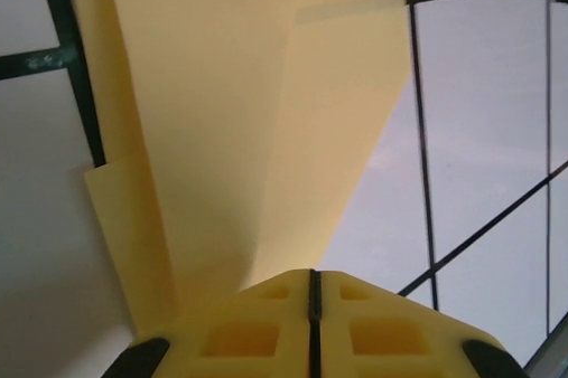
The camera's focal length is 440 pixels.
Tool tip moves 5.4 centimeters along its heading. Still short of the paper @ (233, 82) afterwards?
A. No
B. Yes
A. No
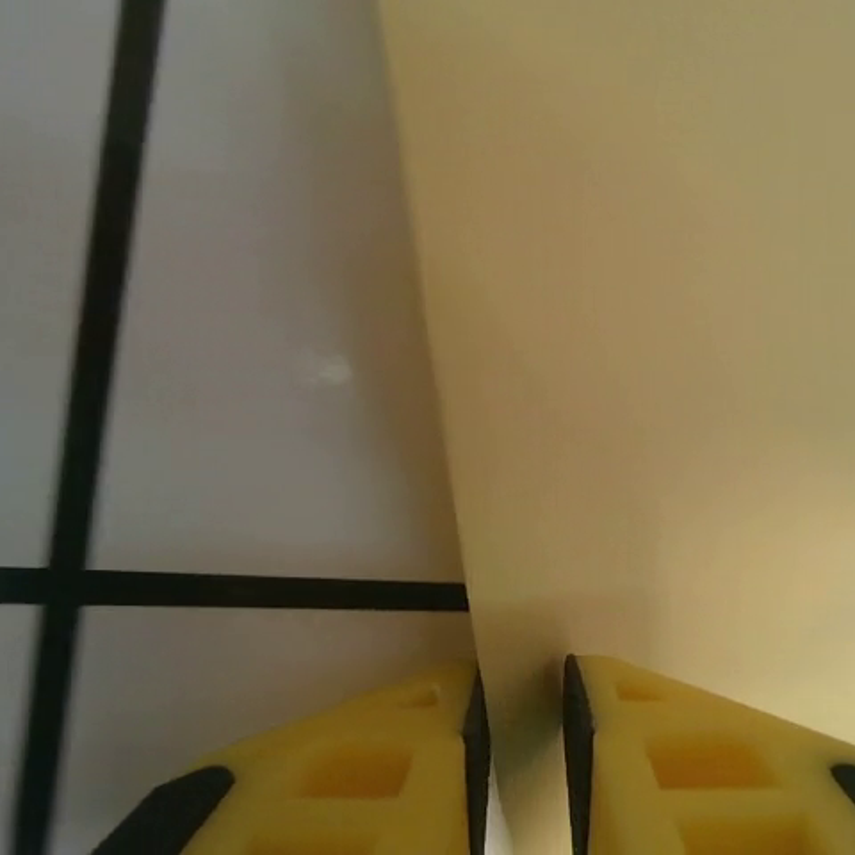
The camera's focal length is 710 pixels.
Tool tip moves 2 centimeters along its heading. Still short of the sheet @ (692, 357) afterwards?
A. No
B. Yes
B. Yes
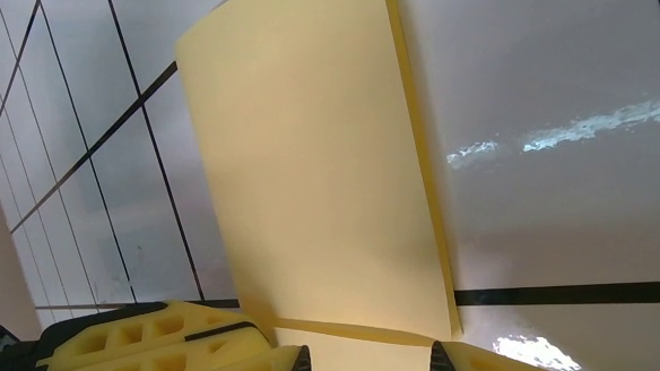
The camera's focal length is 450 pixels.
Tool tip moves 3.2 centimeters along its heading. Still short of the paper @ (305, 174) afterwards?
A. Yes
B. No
A. Yes
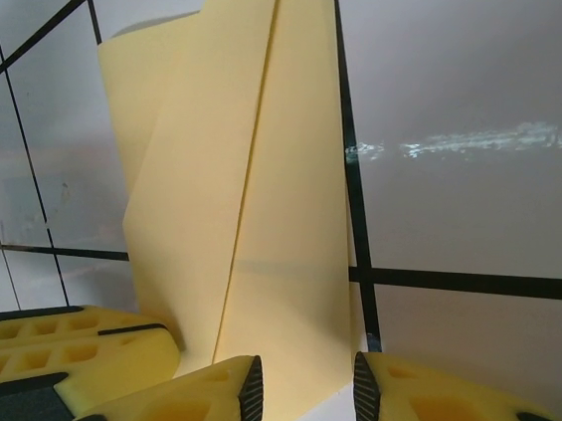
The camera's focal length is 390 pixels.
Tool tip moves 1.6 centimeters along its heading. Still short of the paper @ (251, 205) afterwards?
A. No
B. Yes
B. Yes
